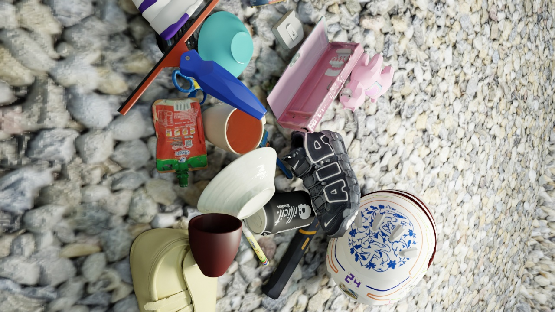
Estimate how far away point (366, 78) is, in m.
0.930
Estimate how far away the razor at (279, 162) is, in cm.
84.3
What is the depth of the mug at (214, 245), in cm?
66.9
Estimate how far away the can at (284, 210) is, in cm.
83.6
